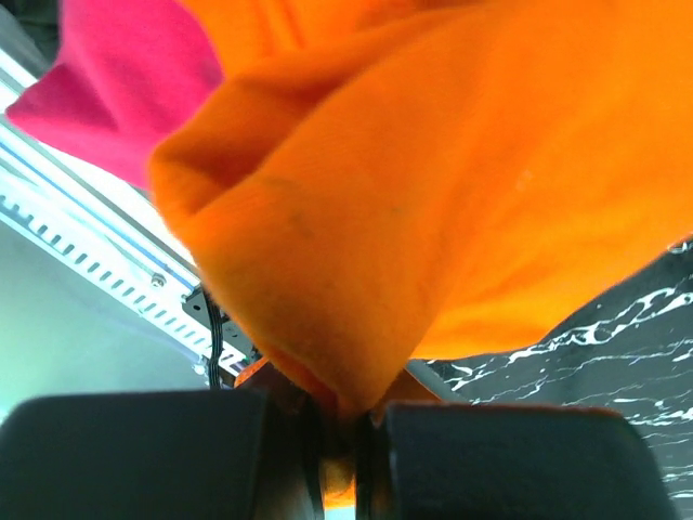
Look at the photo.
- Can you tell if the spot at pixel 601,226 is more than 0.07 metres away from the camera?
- yes
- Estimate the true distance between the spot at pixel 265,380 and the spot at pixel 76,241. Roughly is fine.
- 0.31 metres
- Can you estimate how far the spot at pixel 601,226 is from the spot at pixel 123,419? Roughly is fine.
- 0.18 metres
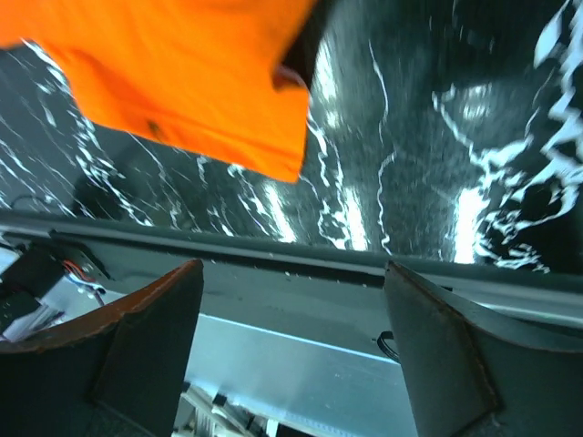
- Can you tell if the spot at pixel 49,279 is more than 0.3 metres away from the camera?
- yes
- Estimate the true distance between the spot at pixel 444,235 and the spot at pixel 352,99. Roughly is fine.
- 0.11 metres
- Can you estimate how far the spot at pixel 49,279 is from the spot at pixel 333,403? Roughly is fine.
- 0.46 metres
